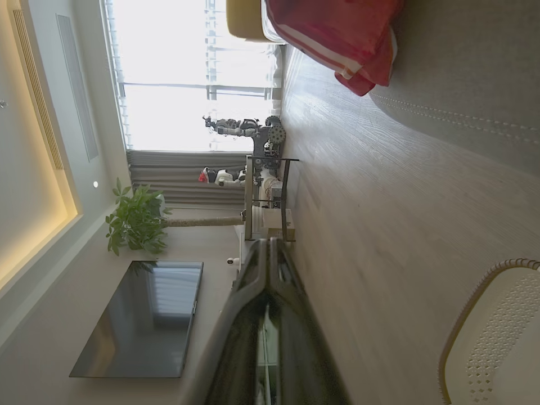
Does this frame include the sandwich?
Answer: nope
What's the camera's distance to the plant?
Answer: ~3.71 m
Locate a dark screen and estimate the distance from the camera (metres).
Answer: (144, 320), 2.45 m
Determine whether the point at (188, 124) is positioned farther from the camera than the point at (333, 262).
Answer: yep
